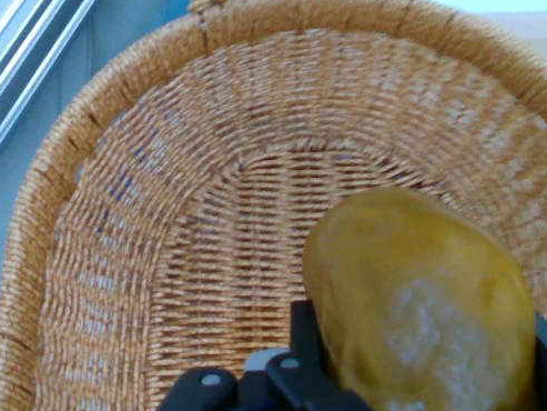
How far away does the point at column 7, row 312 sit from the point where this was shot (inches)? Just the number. 10.7
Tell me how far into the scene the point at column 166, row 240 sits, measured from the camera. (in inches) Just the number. 13.7
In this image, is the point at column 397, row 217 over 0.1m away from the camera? Yes.
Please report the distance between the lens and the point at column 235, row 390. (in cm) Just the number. 13.0
